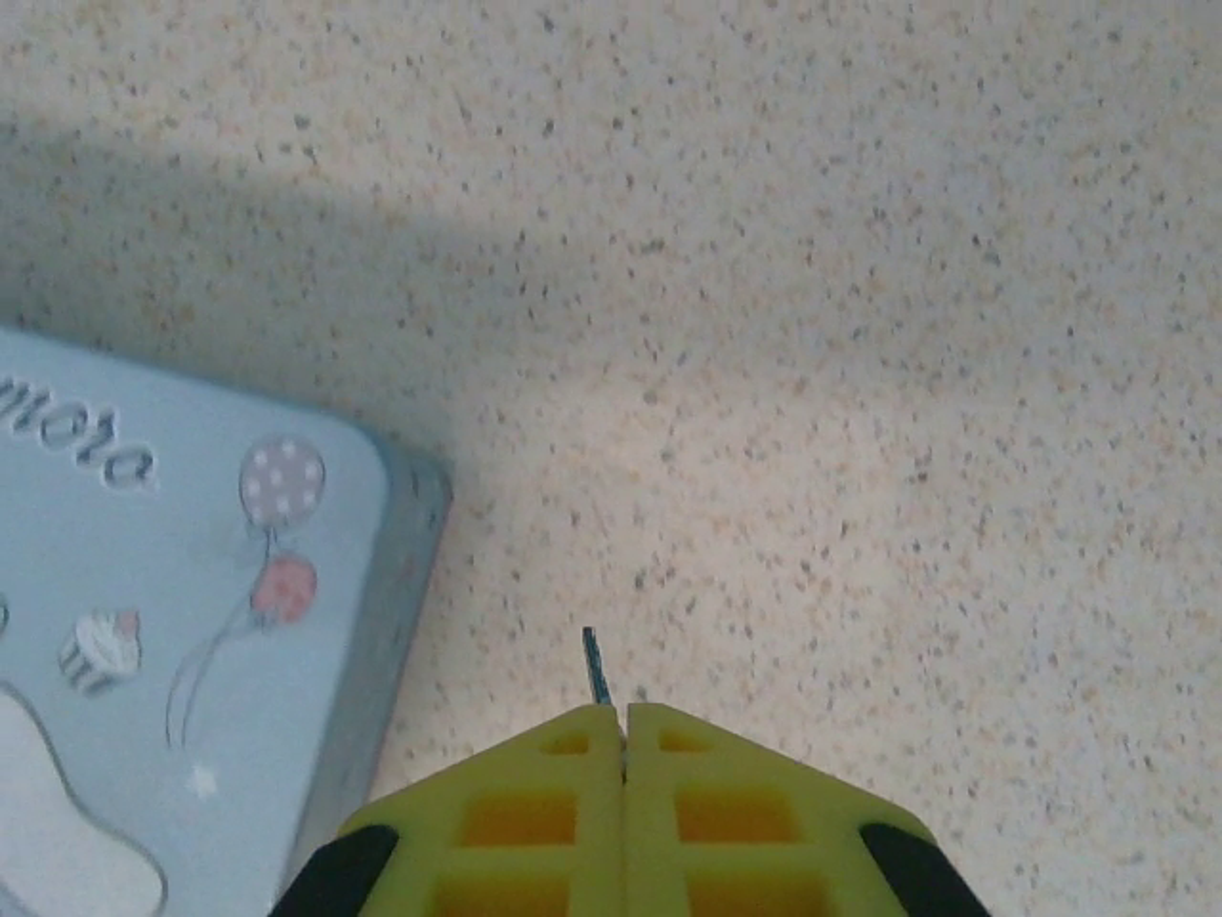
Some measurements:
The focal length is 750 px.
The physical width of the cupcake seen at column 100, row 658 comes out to 0.6 inches.
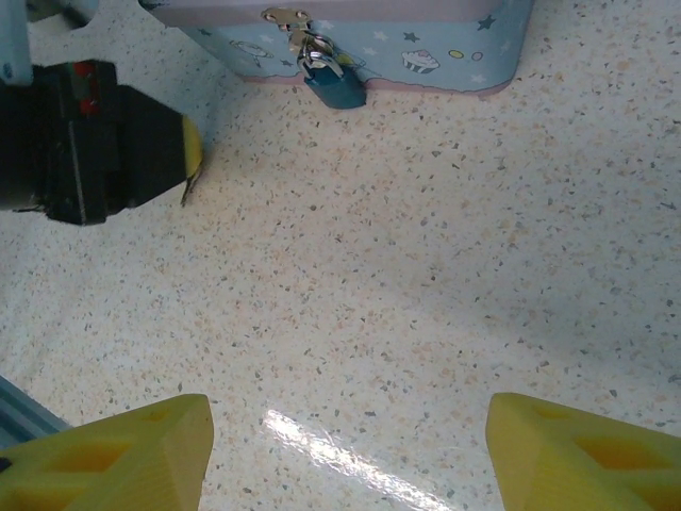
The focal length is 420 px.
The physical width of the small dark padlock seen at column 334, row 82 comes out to 0.8 inches.
